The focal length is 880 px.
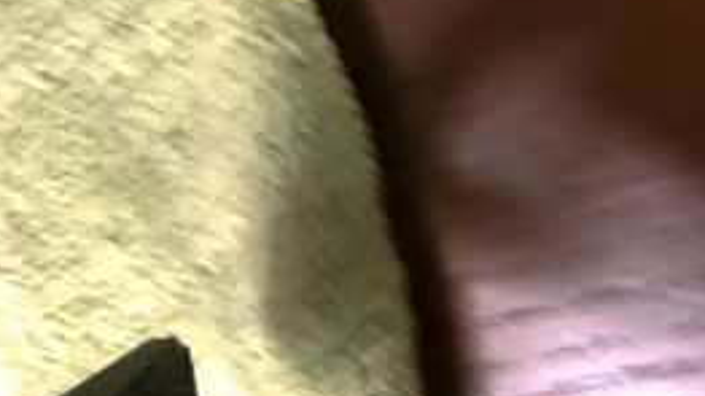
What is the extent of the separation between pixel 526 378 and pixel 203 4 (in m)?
0.06

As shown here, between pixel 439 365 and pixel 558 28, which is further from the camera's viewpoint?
pixel 439 365

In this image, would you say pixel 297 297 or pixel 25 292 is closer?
pixel 297 297

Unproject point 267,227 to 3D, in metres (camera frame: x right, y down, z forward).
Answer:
(-0.011, 0.004, 0.119)

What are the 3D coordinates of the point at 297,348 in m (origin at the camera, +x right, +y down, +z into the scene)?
(-0.007, 0.020, 0.122)

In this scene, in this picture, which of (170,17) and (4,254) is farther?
(4,254)

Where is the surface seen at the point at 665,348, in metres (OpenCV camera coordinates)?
(0.036, 0.017, 0.098)

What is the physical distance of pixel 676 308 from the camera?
0.10m

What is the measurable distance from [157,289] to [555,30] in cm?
7.0

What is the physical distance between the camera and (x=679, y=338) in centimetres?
9.6

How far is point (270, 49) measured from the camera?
111mm

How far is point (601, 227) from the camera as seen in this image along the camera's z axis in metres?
0.10

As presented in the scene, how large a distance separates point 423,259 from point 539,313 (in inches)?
0.63

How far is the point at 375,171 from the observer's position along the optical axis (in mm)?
110

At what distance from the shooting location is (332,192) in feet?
0.37

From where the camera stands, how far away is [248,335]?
125 mm

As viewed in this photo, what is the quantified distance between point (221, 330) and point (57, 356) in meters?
0.03

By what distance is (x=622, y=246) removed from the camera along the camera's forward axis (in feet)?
0.32

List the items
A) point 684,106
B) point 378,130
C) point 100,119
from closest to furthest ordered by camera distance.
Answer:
point 684,106
point 378,130
point 100,119

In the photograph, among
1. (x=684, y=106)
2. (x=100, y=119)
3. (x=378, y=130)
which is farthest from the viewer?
(x=100, y=119)

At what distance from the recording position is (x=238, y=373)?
0.13 meters

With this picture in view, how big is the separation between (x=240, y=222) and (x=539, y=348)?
0.04 metres
